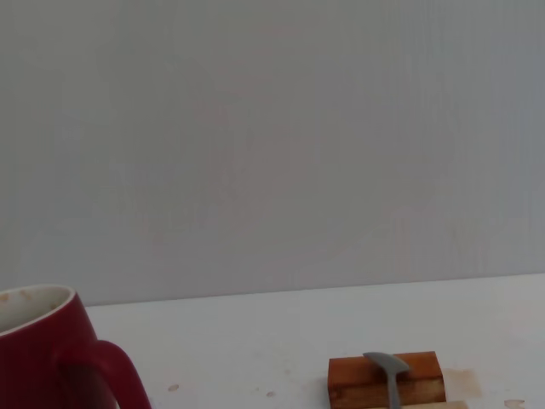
[INFO] farther from lens, point (x=300, y=372) or point (x=467, y=234): point (x=467, y=234)
[INFO] farther object (point (x=233, y=271) | point (x=334, y=46)): point (x=233, y=271)
[INFO] point (x=185, y=173) camera depth (metres): 0.454
[INFO] point (x=73, y=393) observed depth (metres): 0.236
[INFO] point (x=243, y=272) camera depth (metres): 0.471
[INFO] Euclidean distance point (x=233, y=271) to point (x=243, y=272) (metres): 0.009
